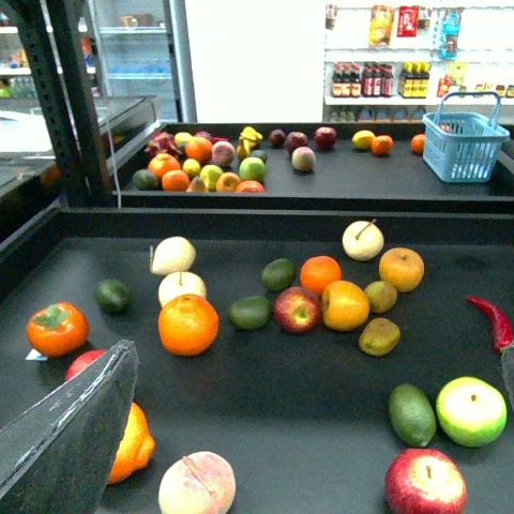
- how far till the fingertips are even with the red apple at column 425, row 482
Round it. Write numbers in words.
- Twenty centimetres
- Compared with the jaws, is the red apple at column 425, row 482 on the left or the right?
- Right
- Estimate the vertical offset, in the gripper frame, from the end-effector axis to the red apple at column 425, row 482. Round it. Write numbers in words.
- Thirty-six centimetres down
